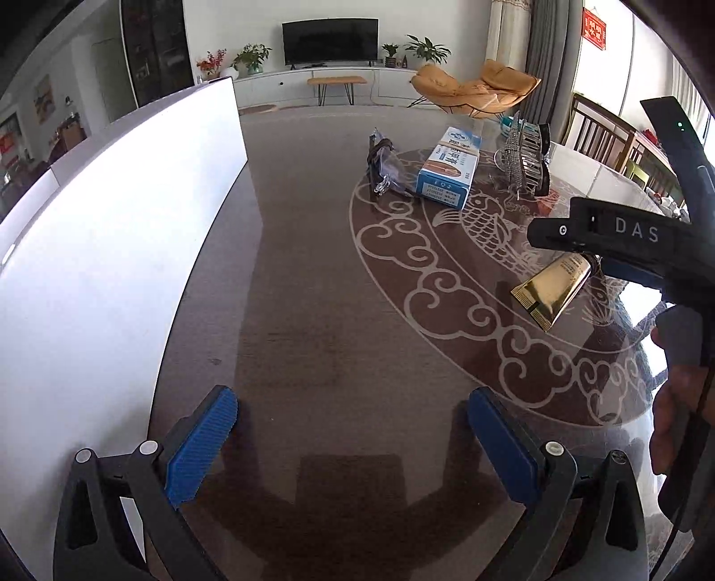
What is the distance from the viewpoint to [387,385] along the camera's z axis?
4.40 inches

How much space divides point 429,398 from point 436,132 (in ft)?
1.106

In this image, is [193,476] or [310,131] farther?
[310,131]

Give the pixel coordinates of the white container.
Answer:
(111, 250)

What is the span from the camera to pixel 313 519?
0.080 meters

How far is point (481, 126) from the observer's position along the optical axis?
13.43 inches

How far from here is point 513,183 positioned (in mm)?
219

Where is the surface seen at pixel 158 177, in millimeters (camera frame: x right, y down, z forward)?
(-107, -73, 112)

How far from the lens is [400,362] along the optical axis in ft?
0.388

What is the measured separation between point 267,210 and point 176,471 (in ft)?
0.565

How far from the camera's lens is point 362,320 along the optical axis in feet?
0.427

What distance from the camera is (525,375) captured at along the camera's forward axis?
0.112 metres

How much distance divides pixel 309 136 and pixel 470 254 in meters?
0.237

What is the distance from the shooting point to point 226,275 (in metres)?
0.147

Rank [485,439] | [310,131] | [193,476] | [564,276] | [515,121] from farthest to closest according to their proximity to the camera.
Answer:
1. [310,131]
2. [515,121]
3. [564,276]
4. [485,439]
5. [193,476]

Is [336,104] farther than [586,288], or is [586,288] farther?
[336,104]

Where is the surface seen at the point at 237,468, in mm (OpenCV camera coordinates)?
(-45, 64, 90)

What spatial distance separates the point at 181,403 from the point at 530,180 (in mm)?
317
